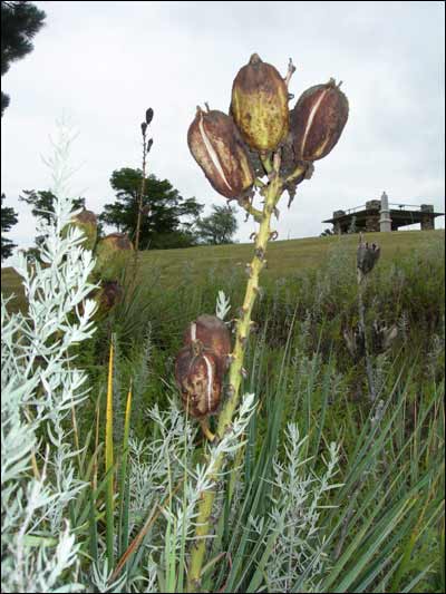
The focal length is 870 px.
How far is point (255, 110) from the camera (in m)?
0.534
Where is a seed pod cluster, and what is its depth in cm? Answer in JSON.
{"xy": [265, 130], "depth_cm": 53.6}
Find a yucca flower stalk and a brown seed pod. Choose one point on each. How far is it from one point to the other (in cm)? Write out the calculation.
Yucca flower stalk: at (282, 174), depth: about 56.1 cm
Brown seed pod: at (260, 105), depth: about 53.2 cm
Offset across the image: about 4.1 cm
Depth offset = 56.1 - 53.2 = 2.9 cm
Straight-line distance = sqrt(offset across the image^2 + depth offset^2) = sqrt(4.1^2 + 2.9^2) = 5.0 cm
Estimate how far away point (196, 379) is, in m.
0.518
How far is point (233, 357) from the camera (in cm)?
52.7
